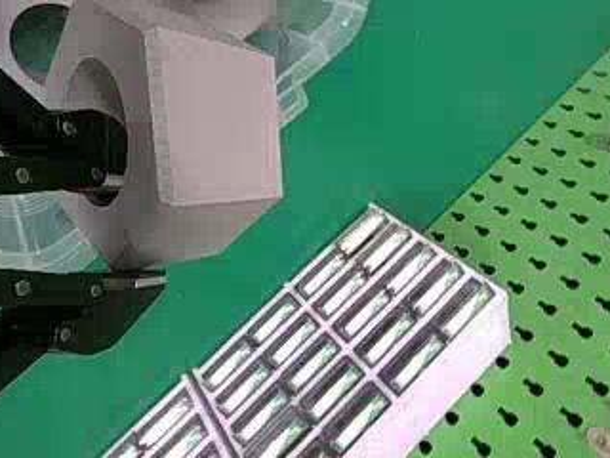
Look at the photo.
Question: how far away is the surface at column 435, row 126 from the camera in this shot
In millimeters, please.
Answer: 580

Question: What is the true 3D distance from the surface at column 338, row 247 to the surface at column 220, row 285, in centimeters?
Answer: 15.9

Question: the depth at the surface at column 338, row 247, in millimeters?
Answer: 545

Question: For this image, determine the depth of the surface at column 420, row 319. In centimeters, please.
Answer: 44.9

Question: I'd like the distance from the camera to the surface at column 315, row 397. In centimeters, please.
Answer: 44.4

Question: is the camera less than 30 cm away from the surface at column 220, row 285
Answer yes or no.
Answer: no

